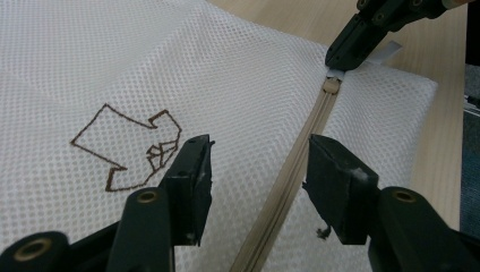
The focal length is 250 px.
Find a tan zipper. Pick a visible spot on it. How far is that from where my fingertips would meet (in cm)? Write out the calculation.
Where the fingertips would meet: pixel (261, 152), depth ~ 11.4 cm
Tan zipper: pixel (257, 246), depth ~ 13.5 cm
Forward = object depth - fingertip depth = 13.5 - 11.4 = 2.1 cm
Right of the fingertips ~ 0.0 cm
Down from the fingertips ~ 5.3 cm
Straight-line distance = sqrt(forward**2 + right**2 + down**2) = sqrt(2.1**2 + 0.0**2 + 5.3**2) = 5.7 cm
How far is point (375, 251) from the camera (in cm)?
6.7
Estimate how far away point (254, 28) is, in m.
0.23
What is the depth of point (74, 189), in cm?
14.1
